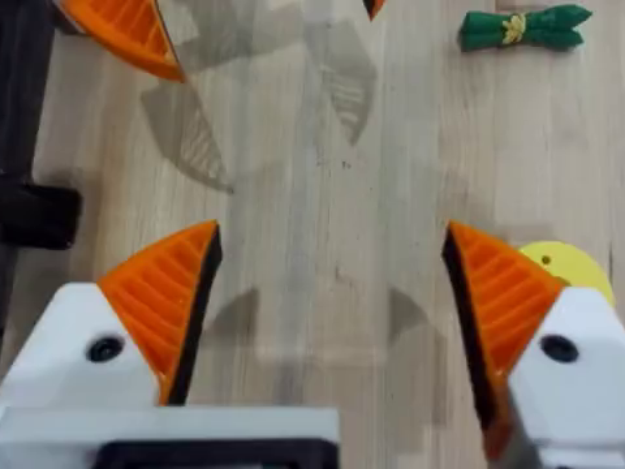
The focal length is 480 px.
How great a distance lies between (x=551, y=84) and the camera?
38.8cm

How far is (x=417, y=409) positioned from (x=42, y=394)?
0.281 meters

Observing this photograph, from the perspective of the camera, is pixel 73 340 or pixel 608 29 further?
pixel 608 29

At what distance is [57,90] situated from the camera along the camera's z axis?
1.242ft

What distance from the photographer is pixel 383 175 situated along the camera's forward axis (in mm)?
372

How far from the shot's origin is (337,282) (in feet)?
1.171

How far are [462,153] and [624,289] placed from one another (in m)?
0.160

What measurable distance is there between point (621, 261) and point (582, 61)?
0.168m

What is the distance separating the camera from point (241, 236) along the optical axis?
36.2 centimetres

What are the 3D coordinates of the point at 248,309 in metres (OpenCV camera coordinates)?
(-0.047, 0.055, 0.352)

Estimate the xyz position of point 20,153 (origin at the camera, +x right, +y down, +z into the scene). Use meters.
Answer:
(-0.762, -0.213, 1.250)

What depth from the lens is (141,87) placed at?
0.382 meters

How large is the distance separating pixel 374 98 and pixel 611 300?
9.23 inches

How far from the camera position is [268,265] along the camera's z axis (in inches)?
14.10

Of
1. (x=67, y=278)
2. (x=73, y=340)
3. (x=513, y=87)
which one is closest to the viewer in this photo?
(x=73, y=340)

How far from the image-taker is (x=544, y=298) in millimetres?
149

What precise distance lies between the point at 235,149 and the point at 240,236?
0.070 meters

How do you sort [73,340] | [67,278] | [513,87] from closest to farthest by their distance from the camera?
1. [73,340]
2. [67,278]
3. [513,87]

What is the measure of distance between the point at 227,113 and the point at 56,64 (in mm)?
142

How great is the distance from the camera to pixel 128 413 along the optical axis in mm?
104

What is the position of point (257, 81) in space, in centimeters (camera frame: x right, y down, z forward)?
(-4.5, -12.4, 38.4)

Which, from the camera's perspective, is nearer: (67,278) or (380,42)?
(67,278)
